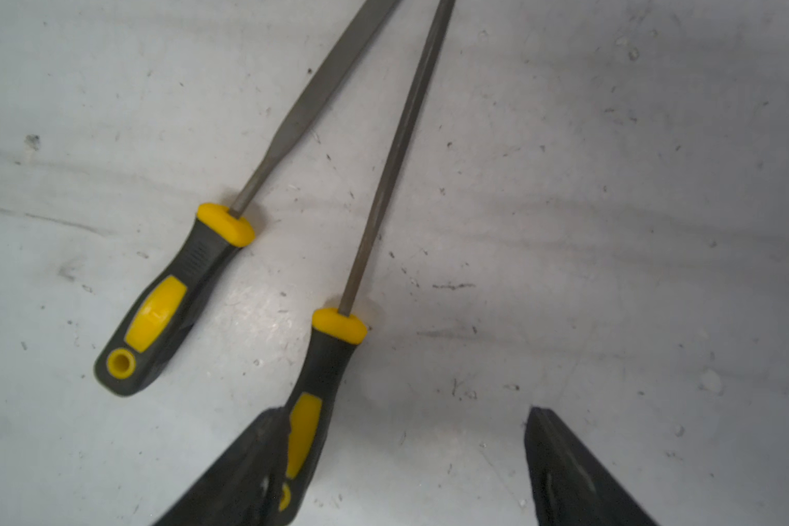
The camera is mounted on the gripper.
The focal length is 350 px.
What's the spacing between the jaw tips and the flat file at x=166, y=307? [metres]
About 0.077 m

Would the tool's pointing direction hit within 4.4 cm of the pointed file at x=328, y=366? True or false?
True

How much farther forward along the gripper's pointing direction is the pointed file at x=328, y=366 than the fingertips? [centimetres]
About 1.2 cm

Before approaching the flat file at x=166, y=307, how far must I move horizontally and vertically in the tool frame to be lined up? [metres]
0.071 m to the left / 0.024 m up

